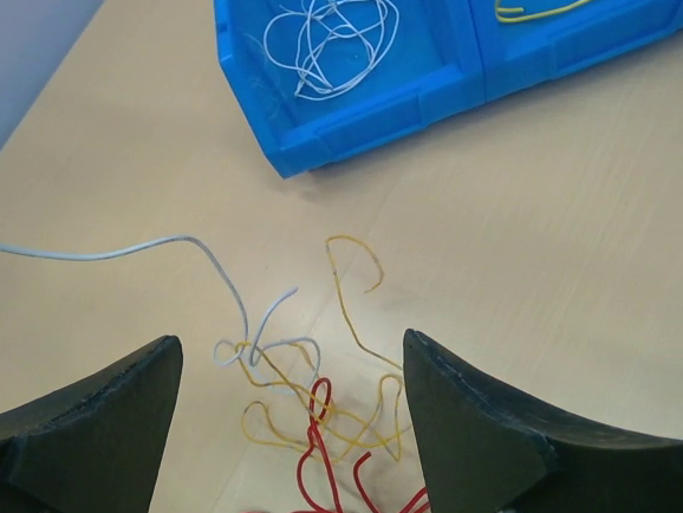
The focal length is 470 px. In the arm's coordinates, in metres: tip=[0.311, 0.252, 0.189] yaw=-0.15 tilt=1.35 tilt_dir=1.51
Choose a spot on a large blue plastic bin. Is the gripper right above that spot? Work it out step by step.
Large blue plastic bin: pixel (429, 78)
Spot straight below the gripper: (403, 422)
Gap right in the image: about 0.052 m
Gap up in the image: about 0.199 m
Image right, in the arm's axes = (cos(yaw), sin(yaw)) = (cos(-0.15), sin(-0.15)) = (0.989, -0.149)
Image up, in the arm's axes = (-sin(yaw), cos(yaw)) = (0.149, 0.989)
Move = gap right * image right + gap up * image up = 0.052 * (0.989, -0.149) + 0.199 * (0.149, 0.989) = (0.081, 0.189) m
New position = tip + move = (0.311, 0.252) + (0.081, 0.189) = (0.392, 0.441) m
Distance to move = sqrt(0.081^2 + 0.189^2) = 0.206 m
Lined up (within 0.02 m)? 0.206 >= 0.02, so no
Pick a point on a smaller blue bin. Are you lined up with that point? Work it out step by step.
Smaller blue bin: pixel (526, 54)
Spot straight below the gripper: (403, 422)
Gap right in the image: about 0.109 m
Gap up in the image: about 0.194 m
Image right, in the arm's axes = (cos(yaw), sin(yaw)) = (cos(-0.15), sin(-0.15)) = (0.989, -0.149)
Image up, in the arm's axes = (-sin(yaw), cos(yaw)) = (0.149, 0.989)
Move = gap right * image right + gap up * image up = 0.109 * (0.989, -0.149) + 0.194 * (0.149, 0.989) = (0.137, 0.176) m
New position = tip + move = (0.311, 0.252) + (0.137, 0.176) = (0.448, 0.428) m
Distance to move = sqrt(0.137^2 + 0.176^2) = 0.223 m
Lined up (within 0.02 m)? 0.223 >= 0.02, so no
